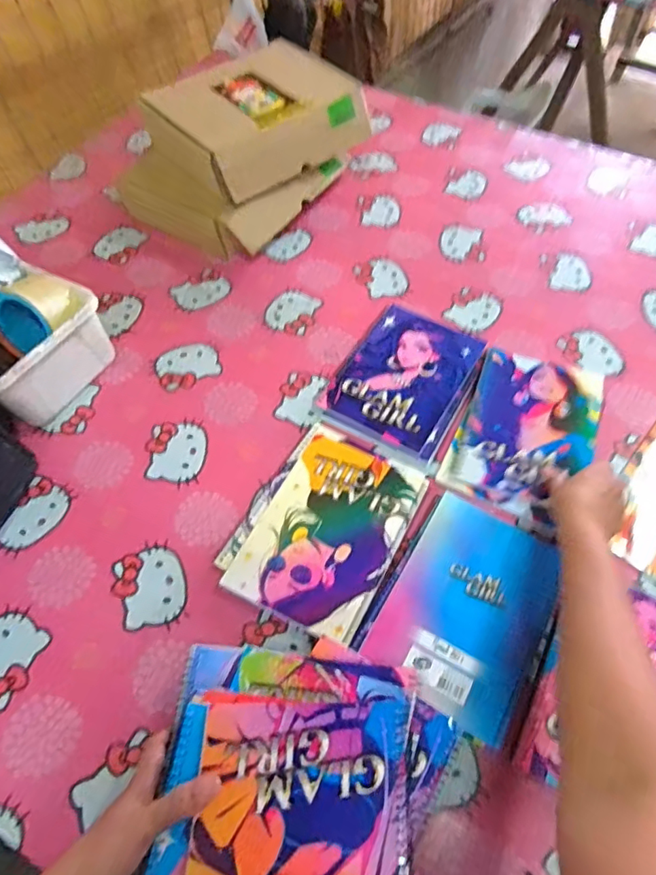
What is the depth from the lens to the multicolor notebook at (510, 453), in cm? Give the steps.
Edge pixels: (585, 371), (522, 526)
Actual size across the line of sight ≈ 20.0 cm
Apparent size = √((585 − 522)² + (526 − 371)²) = 167 px
Focal length ≈ 510 px
Distance = focal length × actual size ÷ apparent size = 510 × 20.0 ÷ 167 = 61.1 cm
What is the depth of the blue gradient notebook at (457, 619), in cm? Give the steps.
Edge pixels: (518, 527), (425, 702)
Actual size across the line of sight ≈ 19.7 cm
Apparent size = √((518 − 425)² + (702 − 527)²) = 198 px
Distance = focal length × actual size ÷ apparent size = 510 × 19.7 ÷ 198 = 50.7 cm
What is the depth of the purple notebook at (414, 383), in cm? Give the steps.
Edge pixels: (432, 320), (372, 438)
Actual size across the line of sight ≈ 17.1 cm
Apparent size = √((432 − 372)² + (438 − 320)²) = 132 px
Distance = focal length × actual size ÷ apparent size = 510 × 17.1 ÷ 132 = 66.1 cm
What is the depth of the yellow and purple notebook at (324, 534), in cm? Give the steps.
Edge pixels: (368, 447), (283, 617)
Actual size across the line of sight ≈ 20.7 cm
Apparent size = √((368 − 283)² + (617 − 447)²) = 190 px
Distance = focal length × actual size ÷ apparent size = 510 × 20.7 ÷ 190 = 55.6 cm
